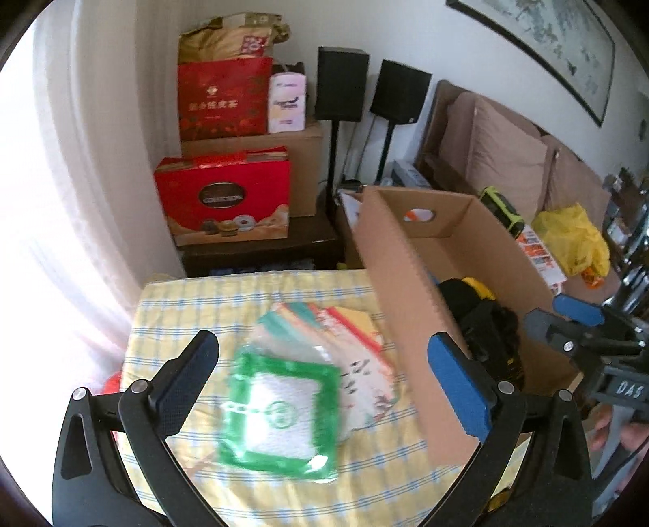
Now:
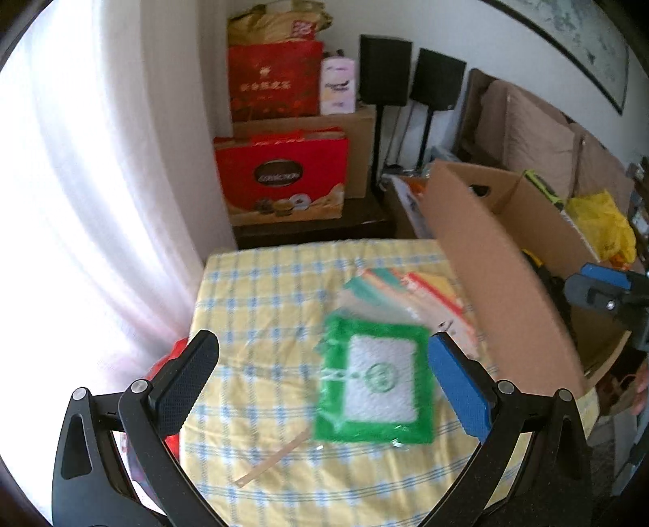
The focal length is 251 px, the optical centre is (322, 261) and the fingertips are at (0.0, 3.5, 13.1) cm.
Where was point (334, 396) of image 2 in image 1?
[237, 427]
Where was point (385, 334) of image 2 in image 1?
[289, 373]
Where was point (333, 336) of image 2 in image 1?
[239, 371]
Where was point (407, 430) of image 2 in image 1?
[305, 466]
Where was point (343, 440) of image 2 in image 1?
[244, 467]
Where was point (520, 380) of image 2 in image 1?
[438, 425]
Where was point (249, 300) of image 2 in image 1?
[174, 330]
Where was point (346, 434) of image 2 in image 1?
[246, 462]
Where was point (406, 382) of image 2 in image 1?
[306, 421]
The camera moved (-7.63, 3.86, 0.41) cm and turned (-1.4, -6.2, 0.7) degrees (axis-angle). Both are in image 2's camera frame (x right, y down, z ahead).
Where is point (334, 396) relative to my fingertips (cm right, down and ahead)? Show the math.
In image 1: (237, 427)
Lens distortion: too large to triangulate
Depth ≈ 21.8 cm
Right of the camera ≈ 1.2 cm
Down from the camera ≈ 13.0 cm
Offset = (right, down, depth) − fingertips = (1.2, 13.0, 21.8) − (0.0, 3.5, 13.1) = (1.2, 9.5, 8.7) cm
If I closed now, would that point be between the fingertips? no
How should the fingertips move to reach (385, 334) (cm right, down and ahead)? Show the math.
In image 1: (289, 373)
Lens distortion: too large to triangulate
Depth ≈ 26.3 cm
Right of the camera ≈ 7.0 cm
Down from the camera ≈ 8.0 cm
Offset = (right, down, depth) − fingertips = (7.0, 8.0, 26.3) − (0.0, 3.5, 13.1) = (7.0, 4.5, 13.2) cm
If I closed now, would that point be between the fingertips? no
